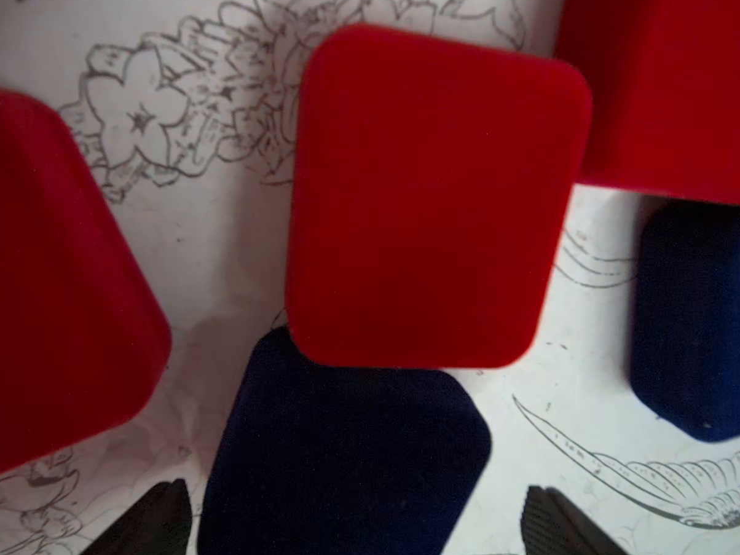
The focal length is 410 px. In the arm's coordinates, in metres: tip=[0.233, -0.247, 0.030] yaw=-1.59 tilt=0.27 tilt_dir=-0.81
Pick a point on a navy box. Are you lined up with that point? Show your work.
Navy box: pixel (343, 468)
Going straight down, the gripper lands at: (360, 508)
Offset right in the picture ≈ -0.004 m
Offset up in the picture ≈ 0.014 m
Picture right, in the arm's axes = (cos(yaw), sin(yaw)) = (cos(-1.59), sin(-1.59)) = (-0.019, -1.000)
Picture up, in the arm's axes = (-sin(yaw), cos(yaw)) = (1.000, -0.019)
Move = offset right × picture right + offset up × picture up = -0.004 × (-0.019, -1.000) + 0.014 × (1.000, -0.019) = (0.014, 0.004) m
Target = tip + move = (0.233, -0.247) + (0.014, 0.004) = (0.247, -0.243) m
Distance to move = √(0.014² + 0.004²) = 0.015 m
Lined up (within 0.02 m)? 0.015 < 0.02, so yes
